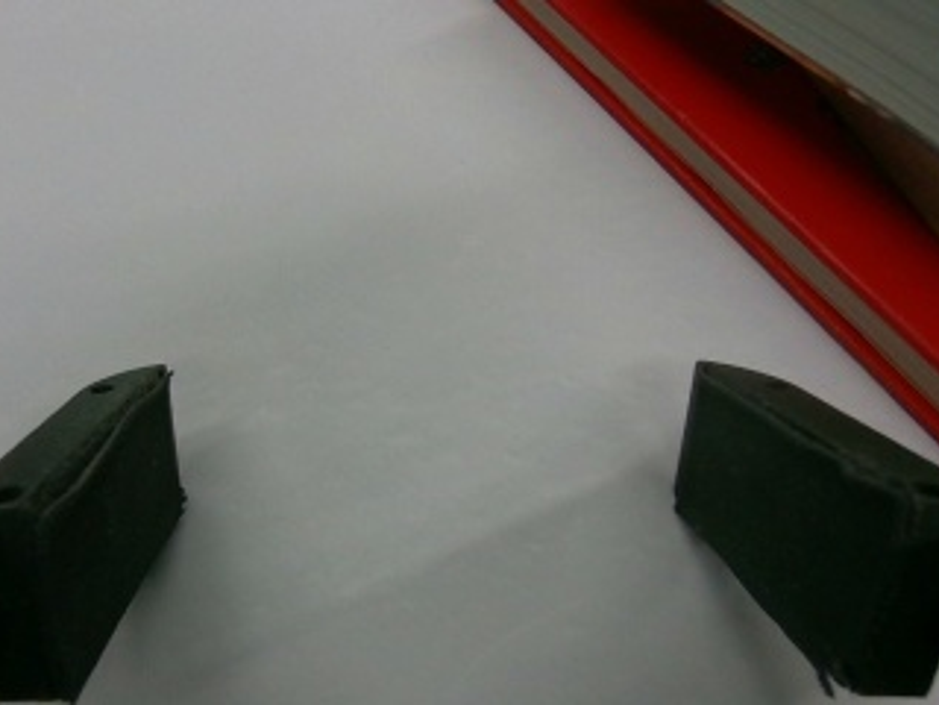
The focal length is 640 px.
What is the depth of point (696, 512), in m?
0.089
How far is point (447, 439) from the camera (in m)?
0.106
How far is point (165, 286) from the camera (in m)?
0.121
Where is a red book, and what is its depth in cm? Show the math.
Position in the image: (723, 110)
Edge pixels: (748, 247), (852, 143)
Apparent size = sqrt((852 - 748)**2 + (247 - 143)**2) = 147 px
Actual size ~ 2.8 cm
Depth = focal length * actual size / apparent size = 640 * 2.8 / 147 = 12.2 cm
